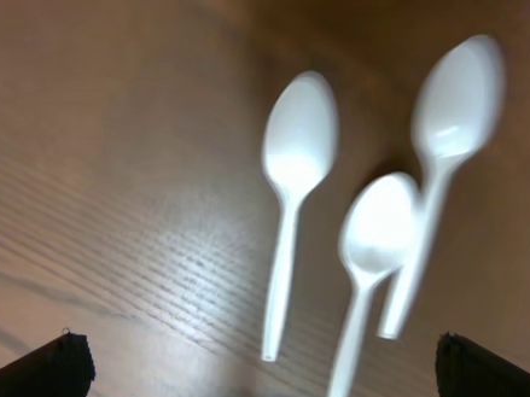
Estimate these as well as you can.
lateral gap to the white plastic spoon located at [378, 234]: 2.6in to the right
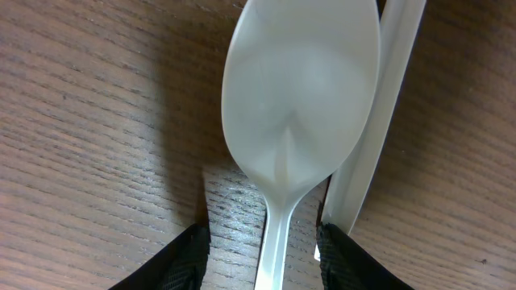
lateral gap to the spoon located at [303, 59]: 0.5in to the right
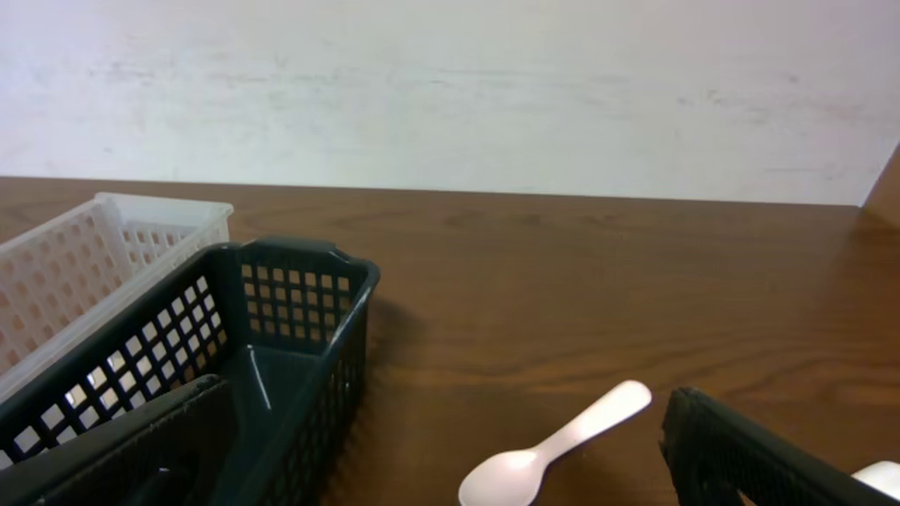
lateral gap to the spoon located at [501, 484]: 1.2in to the right
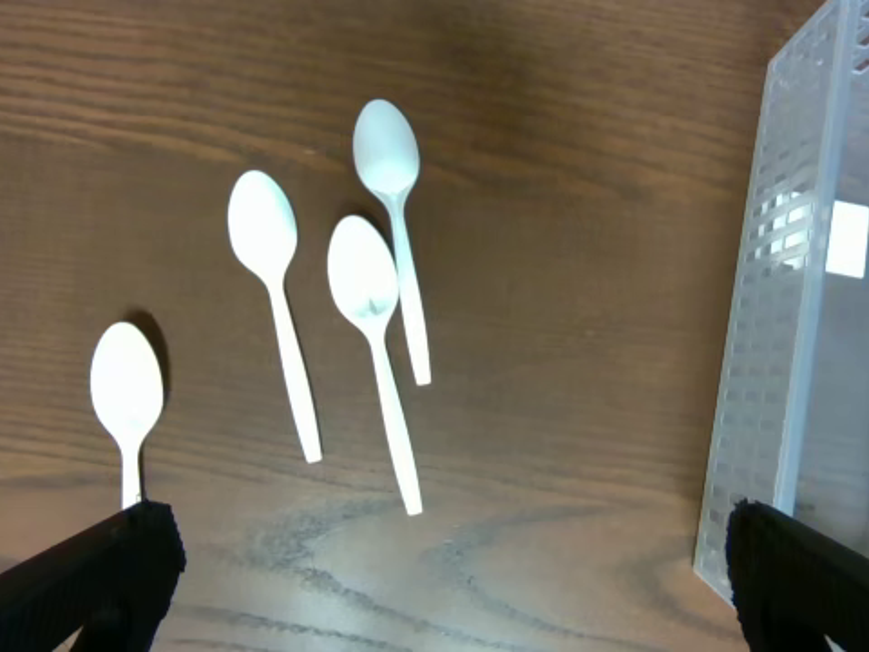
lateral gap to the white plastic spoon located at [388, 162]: 1.3in to the left
